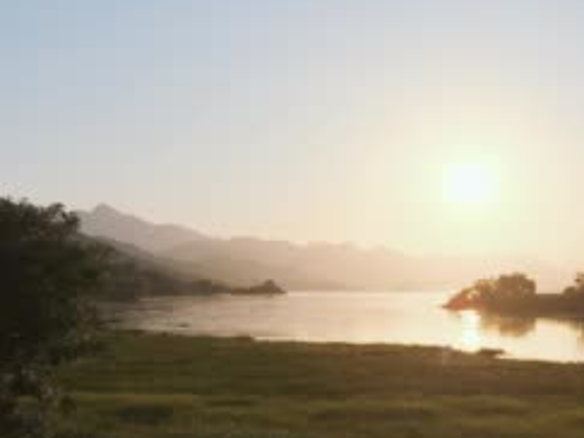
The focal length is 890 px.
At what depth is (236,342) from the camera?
72.7 meters

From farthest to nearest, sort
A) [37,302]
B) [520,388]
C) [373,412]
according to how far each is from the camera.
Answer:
[520,388] > [373,412] > [37,302]

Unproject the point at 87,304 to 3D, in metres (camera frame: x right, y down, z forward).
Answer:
(-3.09, 1.35, 14.60)

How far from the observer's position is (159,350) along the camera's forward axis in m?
64.2

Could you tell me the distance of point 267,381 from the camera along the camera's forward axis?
144 feet

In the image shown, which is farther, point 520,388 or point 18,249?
point 520,388

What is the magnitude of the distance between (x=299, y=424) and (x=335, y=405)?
481 centimetres

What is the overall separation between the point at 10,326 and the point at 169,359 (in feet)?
143

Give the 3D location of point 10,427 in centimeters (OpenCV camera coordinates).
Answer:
(-408, 311, 1401)

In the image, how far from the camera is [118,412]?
103 feet

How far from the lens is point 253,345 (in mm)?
70308

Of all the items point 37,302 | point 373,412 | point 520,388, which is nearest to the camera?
point 37,302

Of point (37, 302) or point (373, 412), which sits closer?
point (37, 302)

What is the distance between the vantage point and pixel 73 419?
28282mm

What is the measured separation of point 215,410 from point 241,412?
1.06 metres

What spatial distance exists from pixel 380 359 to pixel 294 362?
570 cm

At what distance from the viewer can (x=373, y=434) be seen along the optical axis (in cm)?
2684

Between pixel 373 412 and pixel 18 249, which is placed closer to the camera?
pixel 18 249

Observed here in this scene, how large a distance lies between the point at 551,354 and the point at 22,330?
6878cm

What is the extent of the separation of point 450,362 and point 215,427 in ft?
101

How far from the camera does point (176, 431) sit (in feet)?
85.7

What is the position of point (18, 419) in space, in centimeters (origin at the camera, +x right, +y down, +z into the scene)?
(-397, 300, 1398)

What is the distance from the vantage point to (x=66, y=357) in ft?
46.4
